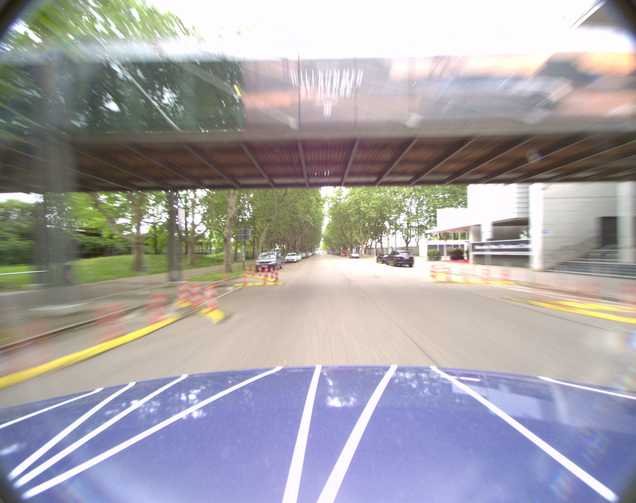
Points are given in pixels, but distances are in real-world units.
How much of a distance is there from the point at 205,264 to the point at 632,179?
32795 millimetres

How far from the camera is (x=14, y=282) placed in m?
12.7

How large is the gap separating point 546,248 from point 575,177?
25.4ft

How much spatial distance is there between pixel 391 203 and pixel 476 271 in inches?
1632

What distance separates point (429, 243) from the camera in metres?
50.2

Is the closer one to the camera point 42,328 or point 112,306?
point 42,328

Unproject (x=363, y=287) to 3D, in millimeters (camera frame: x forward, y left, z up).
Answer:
(10149, -2025, -1508)

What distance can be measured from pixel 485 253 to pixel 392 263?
8836mm

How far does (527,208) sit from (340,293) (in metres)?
19.8

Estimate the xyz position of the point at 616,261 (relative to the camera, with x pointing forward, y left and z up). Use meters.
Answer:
(13.38, -17.79, -0.45)

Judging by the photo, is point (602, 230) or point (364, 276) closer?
point (364, 276)

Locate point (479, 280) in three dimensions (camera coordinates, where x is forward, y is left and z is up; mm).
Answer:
(13709, -9811, -1625)

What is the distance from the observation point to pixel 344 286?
1047 centimetres

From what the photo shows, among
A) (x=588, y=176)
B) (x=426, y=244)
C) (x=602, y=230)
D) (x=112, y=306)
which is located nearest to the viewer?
(x=112, y=306)

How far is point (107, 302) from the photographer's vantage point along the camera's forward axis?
8423 millimetres

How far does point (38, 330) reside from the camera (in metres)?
5.42

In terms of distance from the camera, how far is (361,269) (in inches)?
769

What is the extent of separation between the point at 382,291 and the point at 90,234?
156 feet

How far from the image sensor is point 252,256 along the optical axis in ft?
163

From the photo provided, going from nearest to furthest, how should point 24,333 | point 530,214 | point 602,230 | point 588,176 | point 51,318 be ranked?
point 24,333, point 51,318, point 588,176, point 602,230, point 530,214

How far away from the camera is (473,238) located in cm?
2500

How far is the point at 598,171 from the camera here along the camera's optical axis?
9.10m
